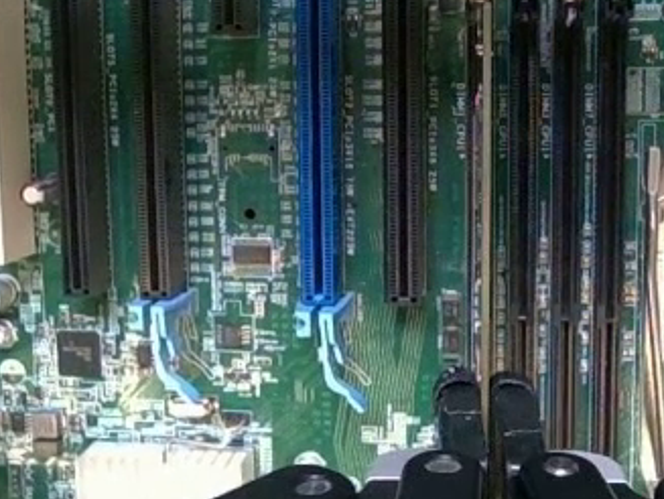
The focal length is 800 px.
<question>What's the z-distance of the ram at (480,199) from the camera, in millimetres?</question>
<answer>About 191 mm from the camera.</answer>
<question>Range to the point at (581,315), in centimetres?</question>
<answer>The point at (581,315) sits about 19 cm away.</answer>
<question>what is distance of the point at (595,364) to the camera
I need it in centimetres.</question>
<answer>It's about 19 cm away.</answer>
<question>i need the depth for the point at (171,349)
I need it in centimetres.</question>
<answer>Roughly 20 cm.</answer>
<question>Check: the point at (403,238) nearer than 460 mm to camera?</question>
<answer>yes</answer>
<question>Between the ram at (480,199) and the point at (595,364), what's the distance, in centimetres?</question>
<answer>~5 cm</answer>
